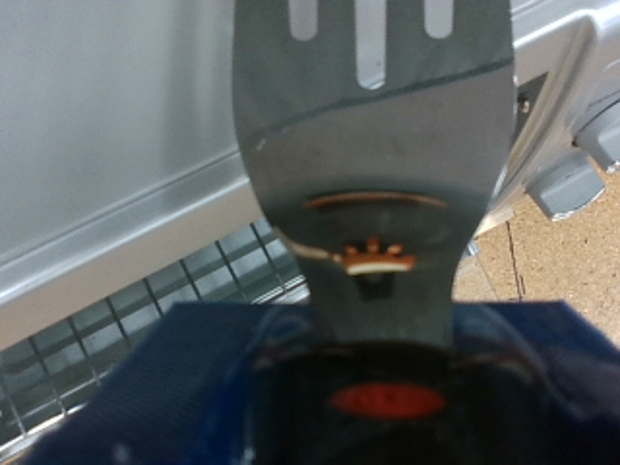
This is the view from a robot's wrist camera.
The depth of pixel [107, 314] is 26.7 cm.
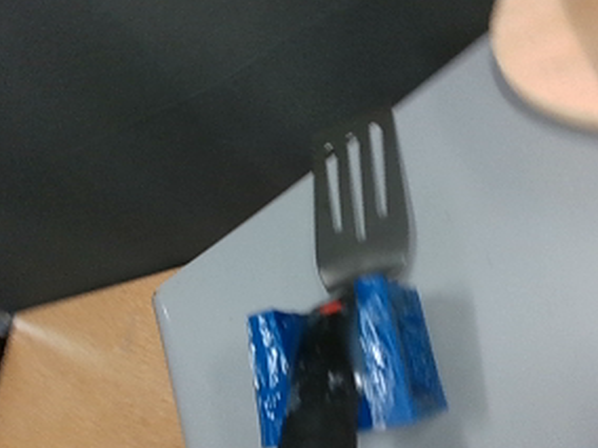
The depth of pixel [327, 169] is 28.8 cm.
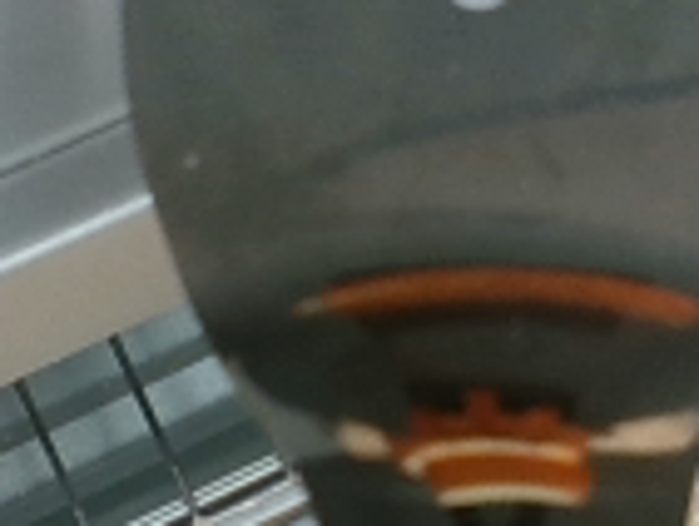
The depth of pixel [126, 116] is 15.6 cm.
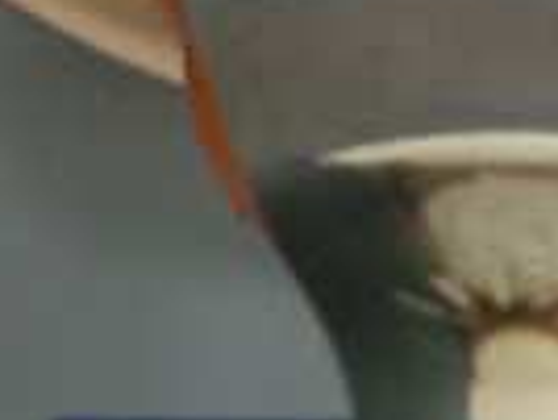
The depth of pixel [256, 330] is 13.9 cm.
